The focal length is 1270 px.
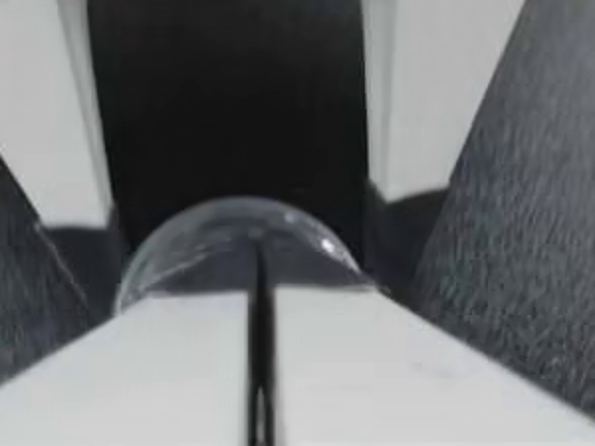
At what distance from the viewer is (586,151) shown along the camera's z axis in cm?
26.3

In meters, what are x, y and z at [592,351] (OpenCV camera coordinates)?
(0.056, 0.025, 0.244)

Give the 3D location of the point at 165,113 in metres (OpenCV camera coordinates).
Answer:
(-0.027, -0.023, 0.263)

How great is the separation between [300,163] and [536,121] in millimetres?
51

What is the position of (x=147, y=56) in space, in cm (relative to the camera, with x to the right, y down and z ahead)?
(-3.2, -3.5, 26.8)

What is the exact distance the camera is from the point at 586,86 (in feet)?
0.89

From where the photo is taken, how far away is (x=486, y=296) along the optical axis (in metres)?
0.25

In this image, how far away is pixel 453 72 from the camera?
194 millimetres

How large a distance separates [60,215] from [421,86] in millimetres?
63

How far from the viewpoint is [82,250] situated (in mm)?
215

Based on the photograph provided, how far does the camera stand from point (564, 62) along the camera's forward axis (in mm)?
272

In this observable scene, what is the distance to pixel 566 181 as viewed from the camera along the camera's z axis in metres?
0.26

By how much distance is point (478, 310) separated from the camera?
0.811 feet

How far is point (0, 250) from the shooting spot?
9.87 inches
